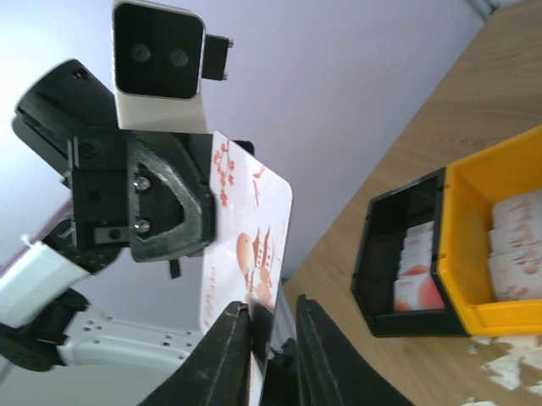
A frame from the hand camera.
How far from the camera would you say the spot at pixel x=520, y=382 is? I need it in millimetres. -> roughly 279 mm
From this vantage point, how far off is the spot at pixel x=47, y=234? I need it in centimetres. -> roughly 28.7 cm
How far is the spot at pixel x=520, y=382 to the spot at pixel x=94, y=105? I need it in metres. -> roughly 0.401 m
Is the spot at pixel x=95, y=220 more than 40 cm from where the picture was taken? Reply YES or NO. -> NO
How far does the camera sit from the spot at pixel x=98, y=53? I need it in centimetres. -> roughly 57.5 cm
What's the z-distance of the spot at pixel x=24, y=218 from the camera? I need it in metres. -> roughly 0.640 m
